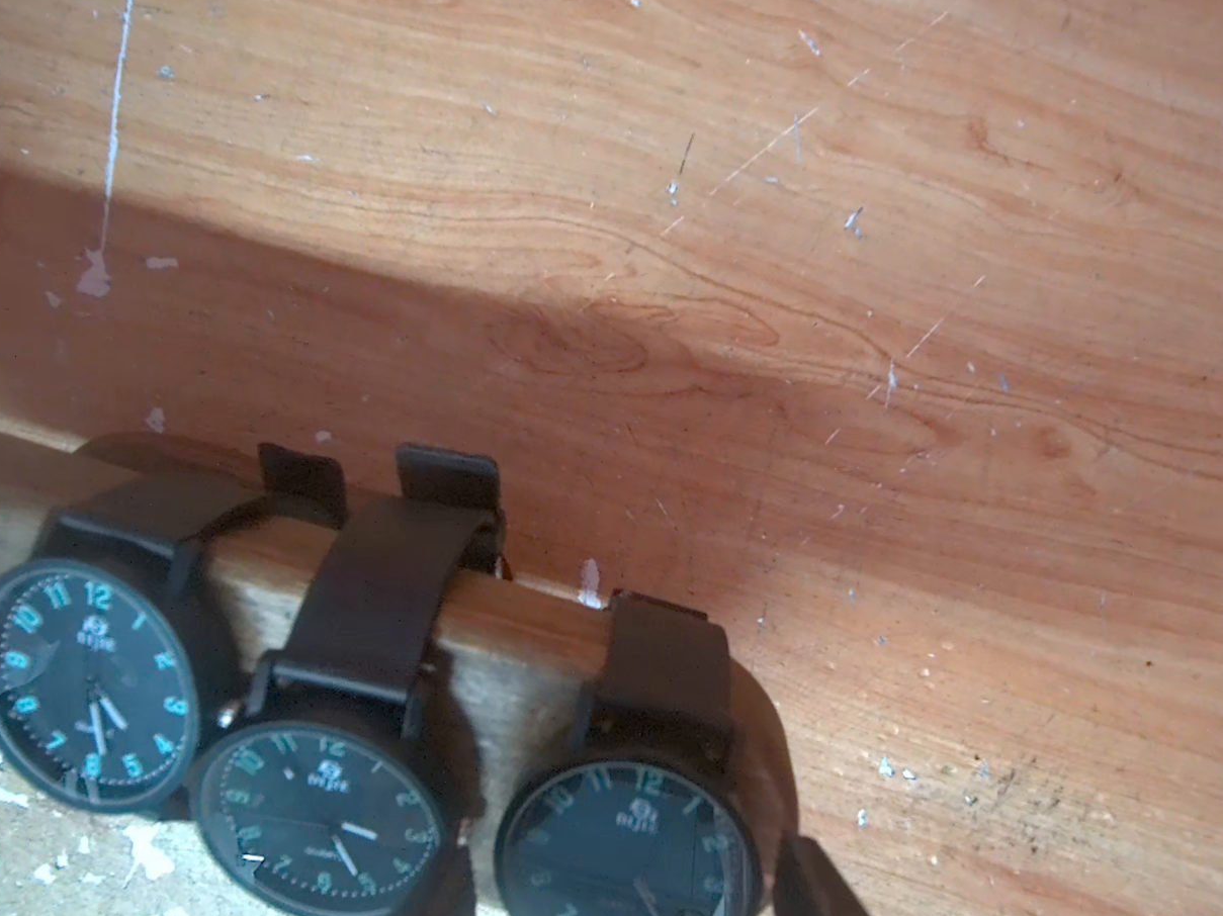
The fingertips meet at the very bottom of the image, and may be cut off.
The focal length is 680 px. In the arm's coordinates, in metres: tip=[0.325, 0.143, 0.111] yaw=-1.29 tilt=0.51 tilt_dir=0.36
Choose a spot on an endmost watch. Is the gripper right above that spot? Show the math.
Endmost watch: at (624, 866)
Spot straight below the gripper: (633, 865)
Offset right in the image ≈ -0.001 m
Offset up in the image ≈ -0.001 m
Image right, in the arm's axes = (cos(yaw), sin(yaw)) = (cos(-1.29), sin(-1.29)) = (0.277, -0.961)
Image up, in the arm's axes = (-sin(yaw), cos(yaw)) = (0.961, 0.277)
Move = offset right × image right + offset up × image up = -0.001 × (0.277, -0.961) + (-0.001) × (0.961, 0.277) = (-0.001, 0.001) m
Goal = tip + move = (0.325, 0.143) + (-0.001, 0.001) = (0.324, 0.144) m
Length of the move = √((-0.001)² + 0.001²) = 0.001 m
Lined up (within 0.02 m)? 0.001 < 0.02, so yes
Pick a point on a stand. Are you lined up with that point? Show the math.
Stand: at (528, 656)
Spot straight below the gripper: (633, 865)
Offset right in the image ≈ -0.016 m
Offset up in the image ≈ 0.027 m
Image right, in the arm's axes = (cos(yaw), sin(yaw)) = (cos(-1.29), sin(-1.29)) = (0.277, -0.961)
Image up, in the arm's axes = (-sin(yaw), cos(yaw)) = (0.961, 0.277)
Move = offset right × image right + offset up × image up = -0.016 × (0.277, -0.961) + 0.027 × (0.961, 0.277) = (0.022, 0.023) m
Goal = tip + move = (0.325, 0.143) + (0.022, 0.023) = (0.347, 0.166) m
Length of the move = √(0.022² + 0.023²) = 0.032 m
Lined up (within 0.02 m)? 0.032 ≥ 0.02, so no
